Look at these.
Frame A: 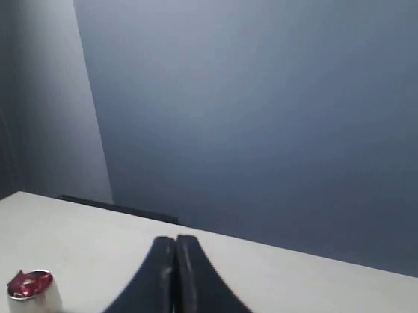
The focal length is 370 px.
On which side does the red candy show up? left
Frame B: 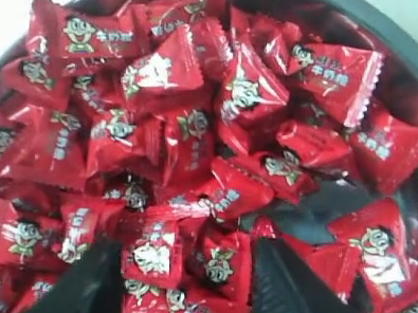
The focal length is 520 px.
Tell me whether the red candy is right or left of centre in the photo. right
